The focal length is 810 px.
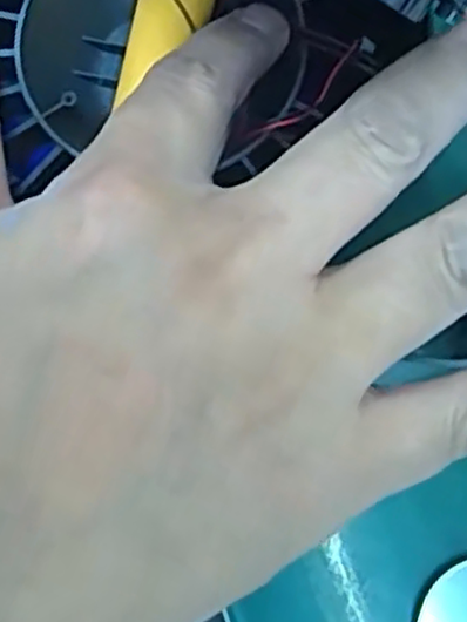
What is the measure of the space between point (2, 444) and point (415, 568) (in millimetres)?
159

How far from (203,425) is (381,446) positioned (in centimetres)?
3.9

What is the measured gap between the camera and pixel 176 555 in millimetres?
156

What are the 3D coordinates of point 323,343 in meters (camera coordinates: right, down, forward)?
(0.018, 0.006, 0.161)

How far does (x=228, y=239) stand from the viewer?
0.528 feet

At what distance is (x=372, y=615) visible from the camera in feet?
0.842

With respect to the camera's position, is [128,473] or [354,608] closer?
[128,473]

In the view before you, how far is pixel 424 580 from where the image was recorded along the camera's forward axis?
10.09 inches

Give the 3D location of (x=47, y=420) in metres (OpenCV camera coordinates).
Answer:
(-0.034, 0.020, 0.149)

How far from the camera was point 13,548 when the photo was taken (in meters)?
0.147

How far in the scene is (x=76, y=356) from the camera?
151 millimetres

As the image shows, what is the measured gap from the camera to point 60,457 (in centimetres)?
14.9

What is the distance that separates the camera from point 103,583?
0.494 ft

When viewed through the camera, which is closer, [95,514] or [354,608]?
[95,514]

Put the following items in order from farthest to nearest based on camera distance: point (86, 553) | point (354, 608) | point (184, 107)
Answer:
point (354, 608), point (184, 107), point (86, 553)

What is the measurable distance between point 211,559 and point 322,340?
0.048 metres

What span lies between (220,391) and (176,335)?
0.014 meters

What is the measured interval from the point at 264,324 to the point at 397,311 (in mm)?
27

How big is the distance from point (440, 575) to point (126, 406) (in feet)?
0.486

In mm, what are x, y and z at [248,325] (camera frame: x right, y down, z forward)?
(3, 3, 157)

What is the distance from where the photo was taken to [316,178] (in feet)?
0.546

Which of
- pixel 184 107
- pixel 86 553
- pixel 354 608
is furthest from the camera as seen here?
pixel 354 608

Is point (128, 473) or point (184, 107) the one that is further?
point (184, 107)
